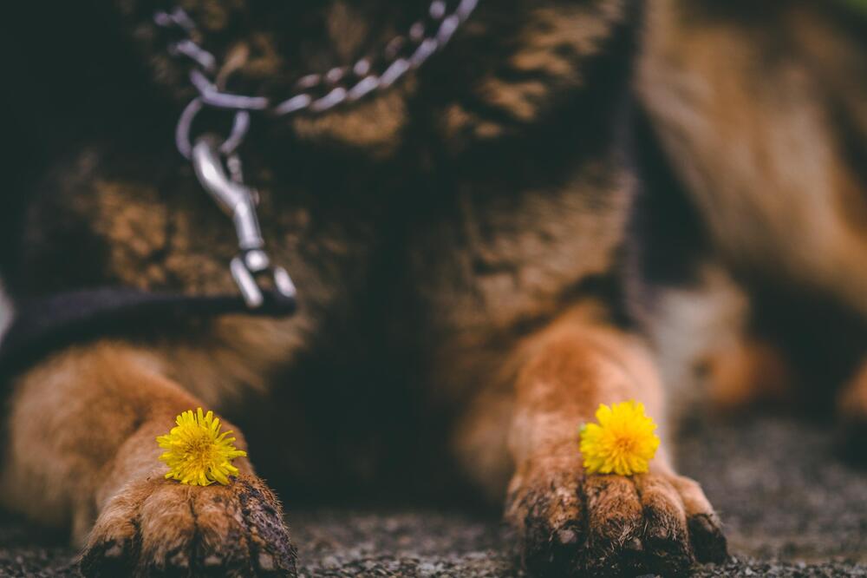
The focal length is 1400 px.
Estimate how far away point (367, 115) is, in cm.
67.8
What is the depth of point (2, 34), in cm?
68.0
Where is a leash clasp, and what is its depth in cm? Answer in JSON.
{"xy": [241, 220], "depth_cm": 61.0}
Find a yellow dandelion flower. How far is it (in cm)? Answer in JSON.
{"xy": [198, 450], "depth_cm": 50.8}
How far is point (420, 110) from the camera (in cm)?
68.7
